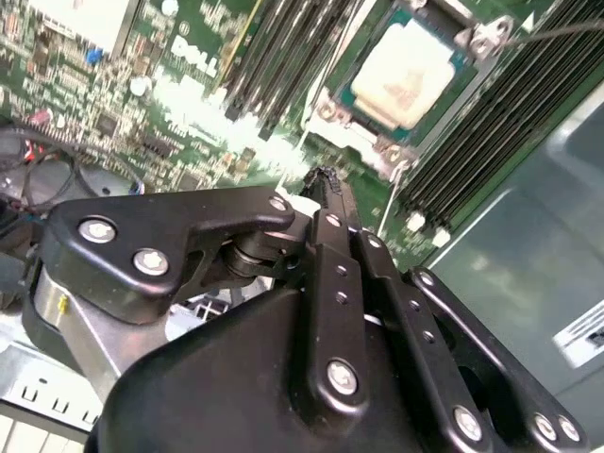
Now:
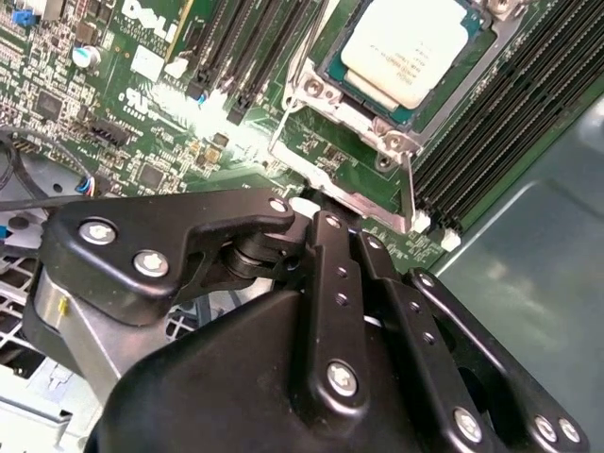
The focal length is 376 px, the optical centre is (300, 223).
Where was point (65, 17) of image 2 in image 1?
[124, 54]
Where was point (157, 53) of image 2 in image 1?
[198, 81]
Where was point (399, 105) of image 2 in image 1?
[399, 125]
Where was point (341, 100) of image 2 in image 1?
[350, 121]
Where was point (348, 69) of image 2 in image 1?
[356, 96]
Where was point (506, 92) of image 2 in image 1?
[487, 115]
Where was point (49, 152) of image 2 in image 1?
[104, 162]
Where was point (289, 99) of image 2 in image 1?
[307, 120]
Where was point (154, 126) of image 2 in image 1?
[193, 142]
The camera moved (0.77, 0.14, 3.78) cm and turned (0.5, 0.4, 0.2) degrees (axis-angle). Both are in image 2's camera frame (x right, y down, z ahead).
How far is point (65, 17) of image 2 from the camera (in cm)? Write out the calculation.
Same point in image 1: (124, 54)
Lens distortion: small
With the camera's turn undone = (124, 54) rotated by (-0.5, -0.4, -0.2) degrees = (121, 58)
Disparity in x = 121 - 65 = 56 px
Pixels from centre = 121 - 300 = -179 px
Depth = (focal length × move right - pixels from centre × move ahead) / disparity = (376 × 0.77 - (-179) × 3.78) / 56 = (289.52 - (-676.62)) / 56 = 966.14 / 56 = 17.3 cm
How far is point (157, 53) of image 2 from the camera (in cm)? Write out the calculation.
Same point in image 1: (198, 81)
Lens distortion: small
With the camera's turn undone = (198, 81) rotated by (-0.5, -0.4, -0.2) degrees = (195, 85)
Disparity in x = 195 - 157 = 38 px
Pixels from centre = 195 - 300 = -105 px
Depth = (focal length × move right - pixels from centre × move ahead) / disparity = (376 × 0.77 - (-105) × 3.78) / 38 = (289.52 - (-396.9)) / 38 = 686.42 / 38 = 18.1 cm
